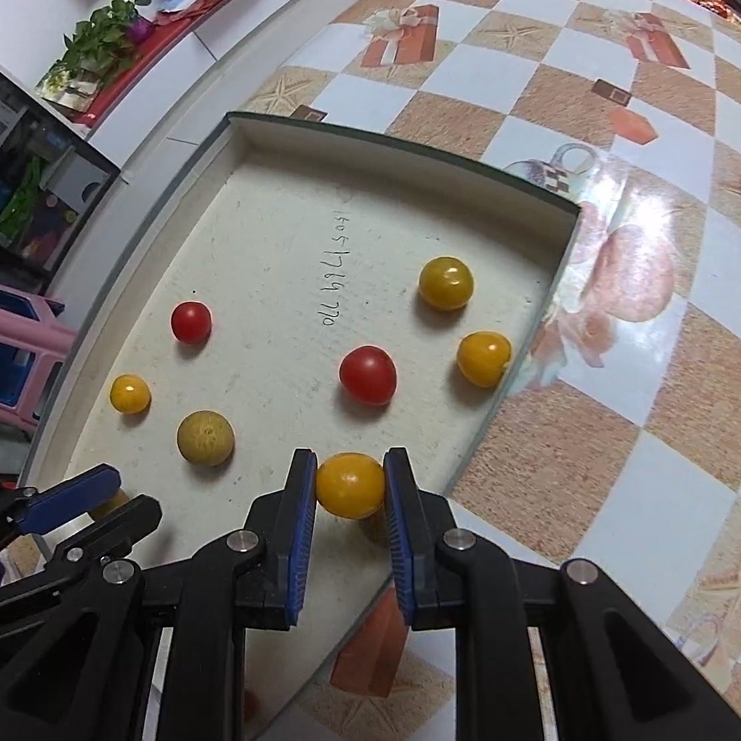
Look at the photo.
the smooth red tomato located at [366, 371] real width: 2cm
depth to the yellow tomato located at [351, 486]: 11cm
